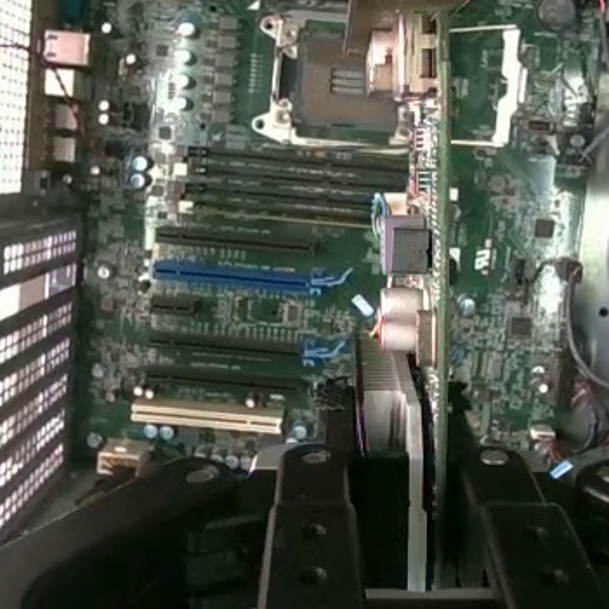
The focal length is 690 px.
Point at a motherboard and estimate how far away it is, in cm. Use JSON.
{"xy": [306, 205], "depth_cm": 39.2}
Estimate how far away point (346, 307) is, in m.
0.397
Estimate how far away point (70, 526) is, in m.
0.086
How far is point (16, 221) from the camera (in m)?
0.325
